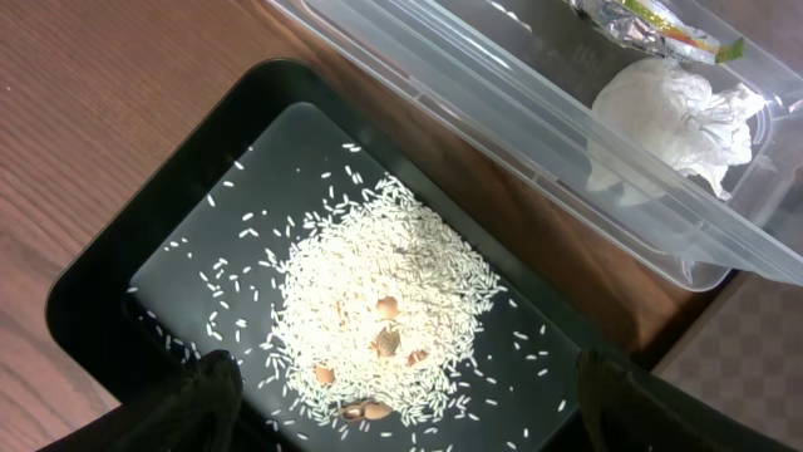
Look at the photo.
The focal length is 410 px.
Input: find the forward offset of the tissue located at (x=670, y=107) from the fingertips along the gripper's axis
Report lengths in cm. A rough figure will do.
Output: 14
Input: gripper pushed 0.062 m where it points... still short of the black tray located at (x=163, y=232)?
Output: yes
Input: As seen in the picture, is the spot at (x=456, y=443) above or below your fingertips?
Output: below
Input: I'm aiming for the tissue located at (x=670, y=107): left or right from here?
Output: right
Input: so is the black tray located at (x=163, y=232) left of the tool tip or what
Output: yes
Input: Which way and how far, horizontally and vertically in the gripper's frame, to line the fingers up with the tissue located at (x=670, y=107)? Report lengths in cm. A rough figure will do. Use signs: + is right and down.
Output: (13, -4)
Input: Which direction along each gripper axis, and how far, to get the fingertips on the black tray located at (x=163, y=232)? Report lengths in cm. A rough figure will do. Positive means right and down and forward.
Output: (-14, 4, 14)
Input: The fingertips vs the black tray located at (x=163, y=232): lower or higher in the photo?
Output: lower
